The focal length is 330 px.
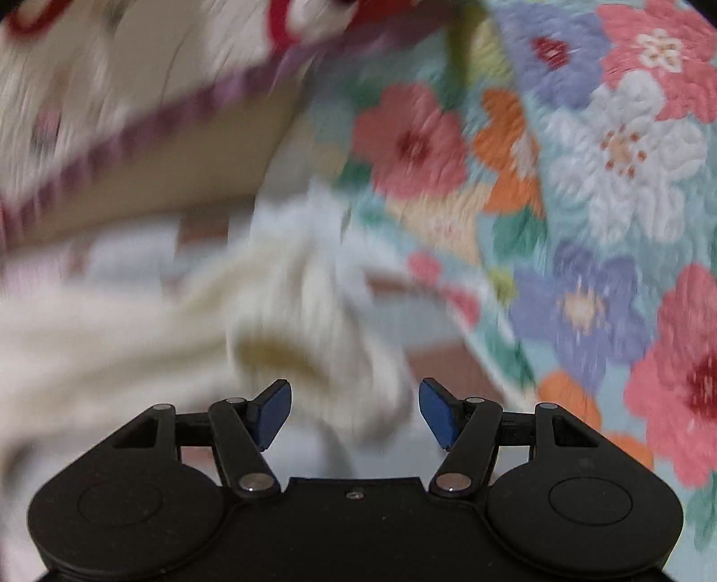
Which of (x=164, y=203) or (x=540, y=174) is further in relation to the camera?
(x=164, y=203)

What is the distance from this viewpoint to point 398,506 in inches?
2.04

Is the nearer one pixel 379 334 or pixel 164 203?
pixel 379 334

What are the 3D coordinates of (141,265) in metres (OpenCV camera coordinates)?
(-0.218, -0.047, 0.287)

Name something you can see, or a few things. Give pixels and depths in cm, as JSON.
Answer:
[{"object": "cuff", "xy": [314, 340], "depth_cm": 22.3}]

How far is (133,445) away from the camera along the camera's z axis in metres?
0.068

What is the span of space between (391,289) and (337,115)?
0.279 metres

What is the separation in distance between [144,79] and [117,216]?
0.200 meters

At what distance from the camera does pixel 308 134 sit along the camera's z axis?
410 millimetres

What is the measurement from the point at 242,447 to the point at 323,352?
0.484 ft

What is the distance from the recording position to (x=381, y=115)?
392 millimetres

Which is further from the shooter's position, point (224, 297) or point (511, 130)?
point (511, 130)

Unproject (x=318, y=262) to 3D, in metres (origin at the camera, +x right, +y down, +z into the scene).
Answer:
(-0.034, -0.044, 0.296)

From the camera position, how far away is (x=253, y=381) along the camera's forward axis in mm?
195

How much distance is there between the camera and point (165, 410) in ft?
0.268

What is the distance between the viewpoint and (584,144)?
0.253 metres

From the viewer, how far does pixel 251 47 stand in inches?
11.63

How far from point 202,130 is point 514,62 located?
414 mm
